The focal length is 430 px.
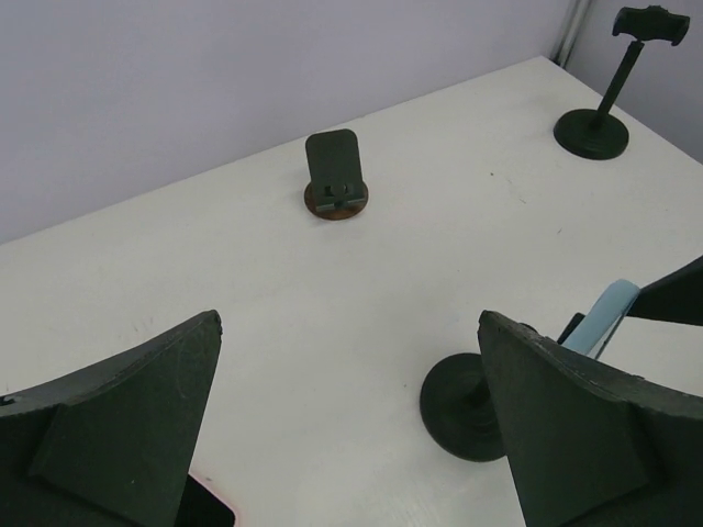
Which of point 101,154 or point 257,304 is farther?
point 101,154

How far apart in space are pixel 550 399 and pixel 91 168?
66.0cm

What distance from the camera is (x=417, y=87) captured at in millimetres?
758

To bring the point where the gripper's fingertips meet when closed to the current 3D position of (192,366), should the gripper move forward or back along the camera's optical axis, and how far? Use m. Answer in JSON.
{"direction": "back", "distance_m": 0.024}

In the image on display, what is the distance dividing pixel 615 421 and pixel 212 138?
0.663 metres

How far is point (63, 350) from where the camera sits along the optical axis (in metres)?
0.505

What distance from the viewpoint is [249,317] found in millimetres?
523

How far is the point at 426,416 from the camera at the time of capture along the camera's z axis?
445 millimetres

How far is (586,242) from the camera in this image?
22.67 inches

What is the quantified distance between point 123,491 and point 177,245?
54.4 cm

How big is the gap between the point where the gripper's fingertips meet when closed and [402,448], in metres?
0.332

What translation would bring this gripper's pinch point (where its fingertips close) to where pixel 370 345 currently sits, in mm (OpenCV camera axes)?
(21, 69, 350)

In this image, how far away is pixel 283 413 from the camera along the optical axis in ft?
1.501

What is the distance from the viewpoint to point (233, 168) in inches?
26.56

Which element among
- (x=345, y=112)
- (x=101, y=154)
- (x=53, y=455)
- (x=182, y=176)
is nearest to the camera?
(x=53, y=455)

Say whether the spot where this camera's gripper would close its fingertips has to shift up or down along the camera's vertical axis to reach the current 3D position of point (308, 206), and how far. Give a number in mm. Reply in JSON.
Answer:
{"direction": "up", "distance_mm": 108}

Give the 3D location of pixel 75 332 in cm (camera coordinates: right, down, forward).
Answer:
(-33.9, 7.5, 51.9)

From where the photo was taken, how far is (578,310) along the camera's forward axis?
0.517 meters

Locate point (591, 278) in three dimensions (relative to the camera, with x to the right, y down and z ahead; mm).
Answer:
(301, 10, 543)

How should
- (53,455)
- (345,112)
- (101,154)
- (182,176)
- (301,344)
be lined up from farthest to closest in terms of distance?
(345,112)
(182,176)
(101,154)
(301,344)
(53,455)

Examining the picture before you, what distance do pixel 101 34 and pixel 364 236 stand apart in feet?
1.272

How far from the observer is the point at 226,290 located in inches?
21.53

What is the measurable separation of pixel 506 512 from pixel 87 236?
0.623 metres

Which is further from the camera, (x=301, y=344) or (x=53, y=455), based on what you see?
(x=301, y=344)

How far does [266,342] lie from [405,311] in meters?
0.170

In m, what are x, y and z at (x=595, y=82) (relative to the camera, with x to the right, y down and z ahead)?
(0.463, -0.359, 0.817)

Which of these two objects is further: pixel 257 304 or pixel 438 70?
pixel 438 70
